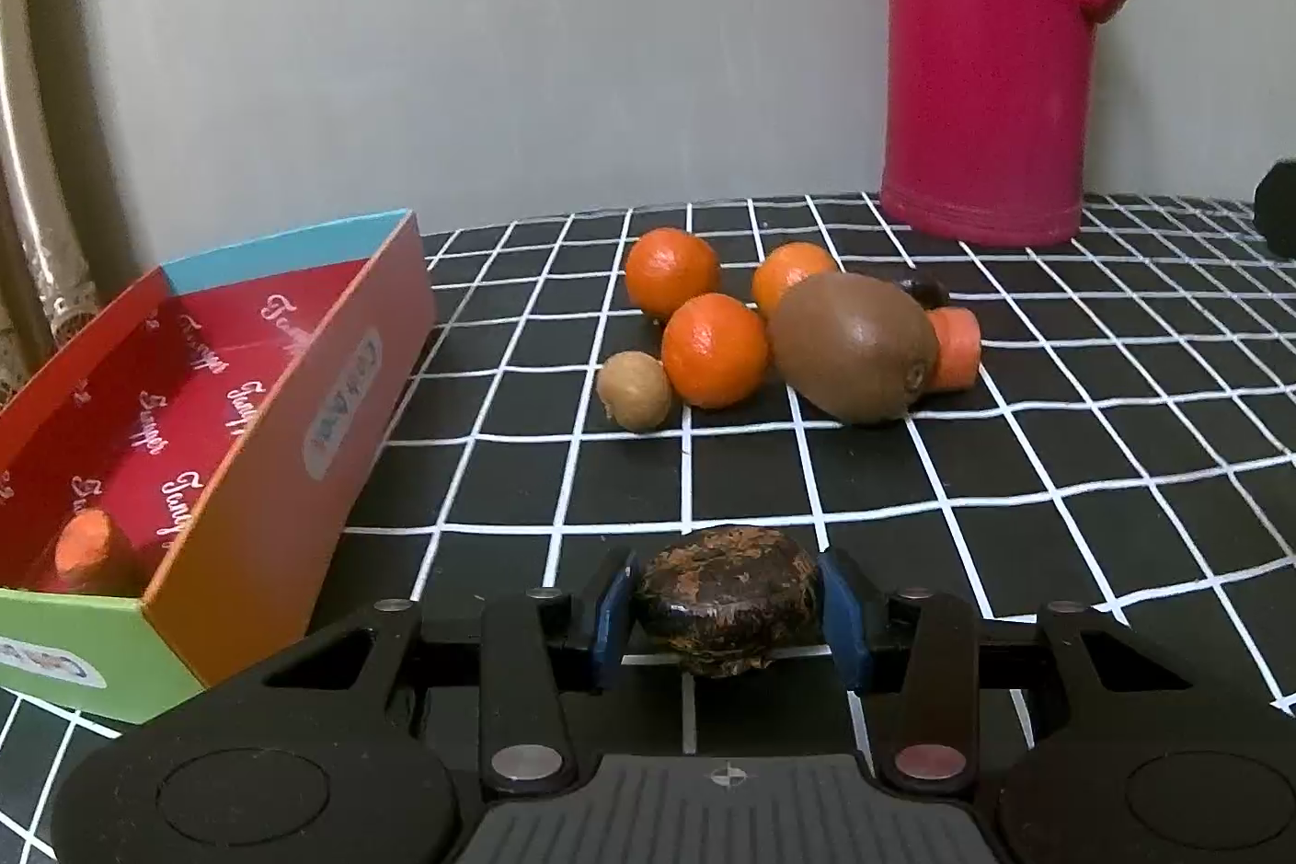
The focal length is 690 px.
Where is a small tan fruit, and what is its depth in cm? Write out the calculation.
Position in the image: (636, 392)
Edges: (619, 354), (650, 430)
Apparent size = √((650 - 619)² + (430 - 354)²) = 82 px
Actual size ≈ 2.9 cm
Distance from the camera = focal length · actual size / apparent size = 690 · 2.9 / 82 = 24.4 cm
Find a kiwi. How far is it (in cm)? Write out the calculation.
Position in the image: (854, 348)
Edges: (789, 288), (917, 399)
Apparent size = √((917 - 789)² + (399 - 288)²) = 169 px
Actual size ≈ 5.9 cm
Distance from the camera = focal length · actual size / apparent size = 690 · 5.9 / 169 = 24.1 cm
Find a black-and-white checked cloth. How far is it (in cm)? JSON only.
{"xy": [1098, 498], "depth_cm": 20.1}
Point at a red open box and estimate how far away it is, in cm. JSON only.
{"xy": [295, 396], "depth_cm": 17.3}
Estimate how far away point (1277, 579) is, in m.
0.16
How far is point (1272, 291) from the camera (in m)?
0.33
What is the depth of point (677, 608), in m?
0.13
